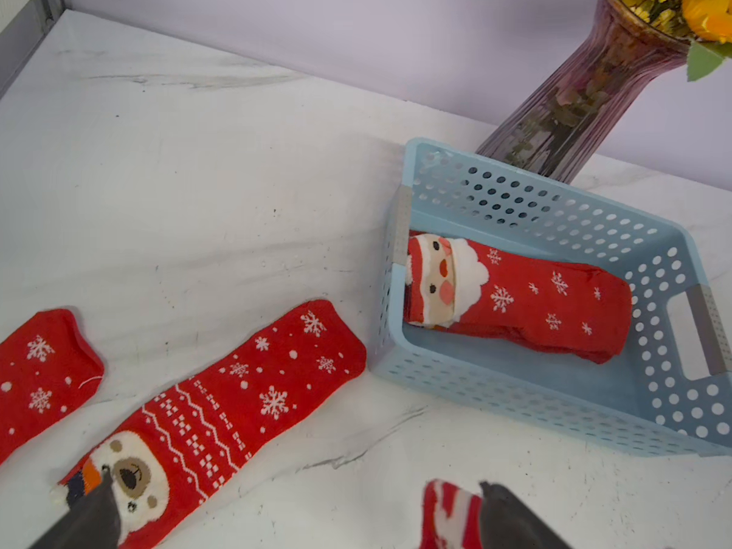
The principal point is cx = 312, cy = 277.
(1) What are the components, in inches, of the vector that starts at the fingertips and ends at the red snowflake sock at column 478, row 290? Use camera axes x right, y down, z forward.
Solution: (6.2, -1.5, 10.8)
